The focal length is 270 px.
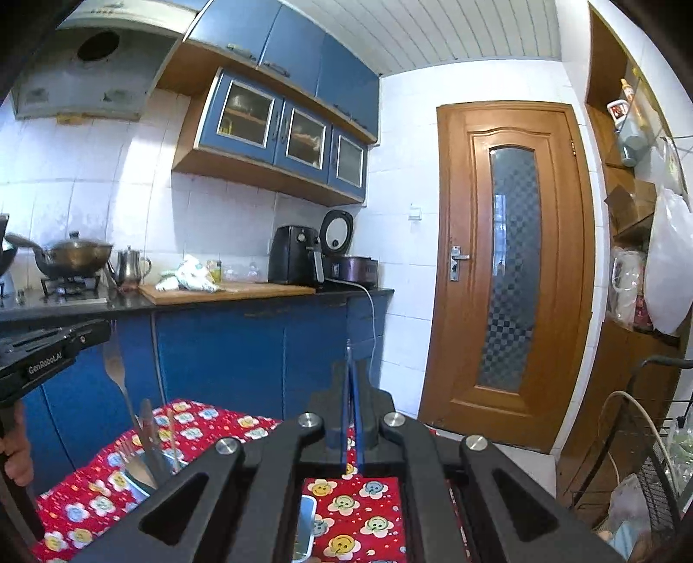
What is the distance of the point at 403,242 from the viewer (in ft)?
4.873

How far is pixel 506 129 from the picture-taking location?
1.031 m

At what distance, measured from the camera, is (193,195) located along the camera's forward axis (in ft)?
3.376

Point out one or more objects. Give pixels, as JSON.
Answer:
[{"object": "metal fork", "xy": [114, 372]}, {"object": "holder", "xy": [134, 483]}, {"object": "wire rack", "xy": [649, 454]}]

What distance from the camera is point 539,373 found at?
1054 mm

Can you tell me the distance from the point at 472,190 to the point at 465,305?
0.611 metres

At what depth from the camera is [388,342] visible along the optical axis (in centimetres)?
157.5

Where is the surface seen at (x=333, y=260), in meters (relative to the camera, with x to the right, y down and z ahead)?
(-0.075, -0.221, 1.449)

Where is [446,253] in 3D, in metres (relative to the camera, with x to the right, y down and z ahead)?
(0.523, -0.248, 1.316)

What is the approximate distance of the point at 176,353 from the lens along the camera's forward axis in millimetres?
618

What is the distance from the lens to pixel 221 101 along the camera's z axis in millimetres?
741

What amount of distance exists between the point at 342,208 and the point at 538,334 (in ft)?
4.625

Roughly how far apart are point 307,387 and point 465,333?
32.72 inches

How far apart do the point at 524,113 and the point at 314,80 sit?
3.784 feet

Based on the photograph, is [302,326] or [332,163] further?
[332,163]

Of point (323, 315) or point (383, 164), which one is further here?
point (383, 164)

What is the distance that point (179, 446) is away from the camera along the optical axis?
0.335m

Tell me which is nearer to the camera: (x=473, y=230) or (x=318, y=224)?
(x=473, y=230)
